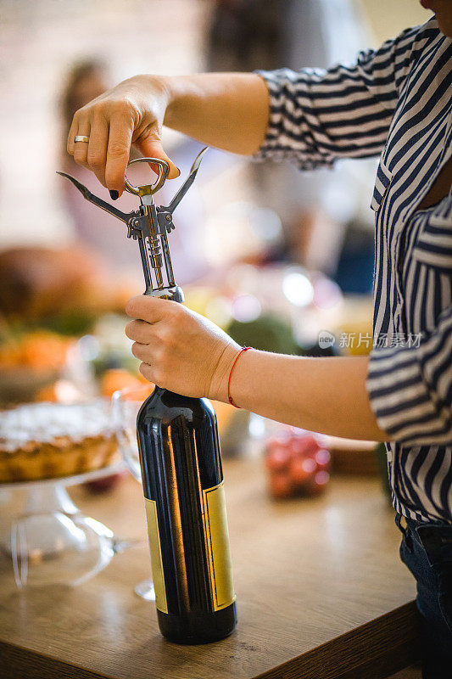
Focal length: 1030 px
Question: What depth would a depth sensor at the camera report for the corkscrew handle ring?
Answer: 33.4 inches, roughly.

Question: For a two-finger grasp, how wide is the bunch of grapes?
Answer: Probably around 3.1 inches.

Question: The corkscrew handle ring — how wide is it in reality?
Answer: I'd say 1.6 inches.

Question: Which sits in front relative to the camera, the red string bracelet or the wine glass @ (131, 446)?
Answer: That would be the red string bracelet.

